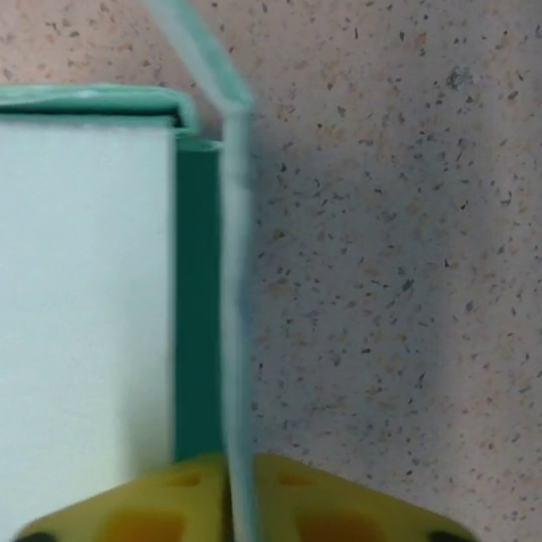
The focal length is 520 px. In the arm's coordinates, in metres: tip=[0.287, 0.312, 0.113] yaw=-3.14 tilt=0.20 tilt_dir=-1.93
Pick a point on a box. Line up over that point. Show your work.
Box: at (29, 331)
Going straight down, the gripper lands at: (216, 304)
Gap right in the picture ~ -0.033 m
Gap up in the picture ~ 0.029 m (measured in the arm's xy plane; from this camera angle, the point appears below the landing spot)
Picture right, in the arm's axes = (cos(yaw), sin(yaw)) = (cos(-3.14), sin(-3.14)) = (-1.000, -0.002)
Picture up, in the arm's axes = (-sin(yaw), cos(yaw)) = (0.002, -1.000)
Move = gap right * picture right + gap up * picture up = -0.033 * (-1.000, -0.002) + 0.029 * (0.002, -1.000) = (0.033, -0.029) m
Goal = tip + move = (0.287, 0.312) + (0.033, -0.029) = (0.320, 0.283) m
Length of the move = sqrt(0.033**2 + (-0.029)**2) = 0.044 m
Lined up already (within 0.02 m)? 0.044 >= 0.02, so no
